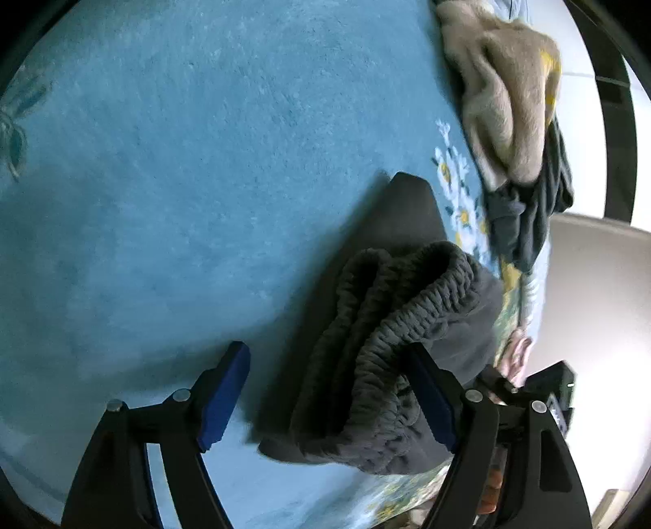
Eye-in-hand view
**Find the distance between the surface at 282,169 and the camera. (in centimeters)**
roughly 10.6 cm

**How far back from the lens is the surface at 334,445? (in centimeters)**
roughly 9.4 cm

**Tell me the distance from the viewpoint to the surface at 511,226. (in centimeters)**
roughly 26.2 cm

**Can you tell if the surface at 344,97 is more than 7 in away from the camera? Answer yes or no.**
no

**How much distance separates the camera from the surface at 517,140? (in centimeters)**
roughly 19.8 cm

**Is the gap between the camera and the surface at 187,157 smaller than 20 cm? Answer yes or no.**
yes

